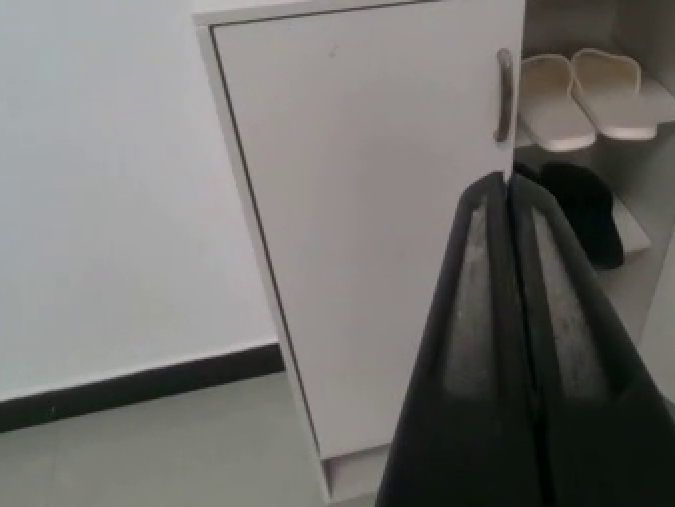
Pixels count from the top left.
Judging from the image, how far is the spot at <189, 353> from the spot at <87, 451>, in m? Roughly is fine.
Approximately 0.22 m.
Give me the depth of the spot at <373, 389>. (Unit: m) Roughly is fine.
Looks like 0.84 m.
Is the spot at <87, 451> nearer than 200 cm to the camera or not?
Yes
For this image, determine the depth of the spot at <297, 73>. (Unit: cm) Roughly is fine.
Maybe 52 cm.
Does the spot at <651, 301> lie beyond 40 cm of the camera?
Yes
